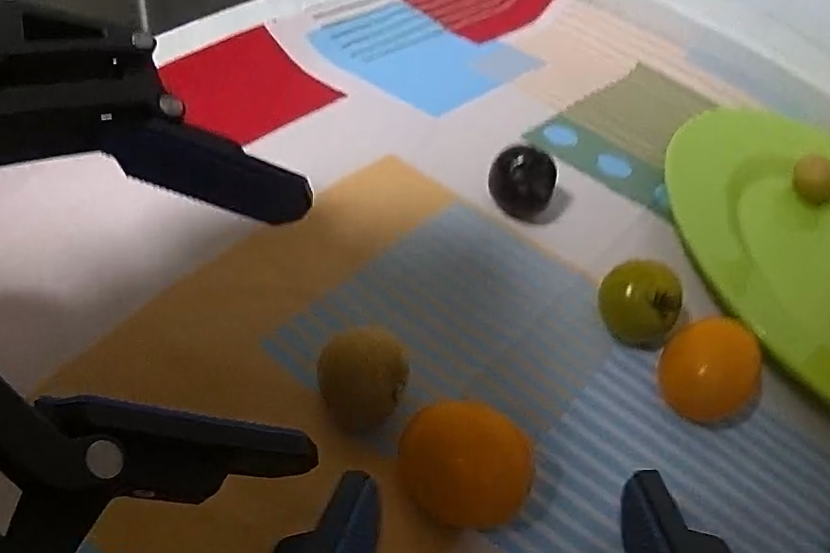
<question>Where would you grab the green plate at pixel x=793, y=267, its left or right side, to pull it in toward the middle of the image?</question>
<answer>left</answer>
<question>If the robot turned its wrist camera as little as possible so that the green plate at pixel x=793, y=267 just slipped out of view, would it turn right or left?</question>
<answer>left</answer>
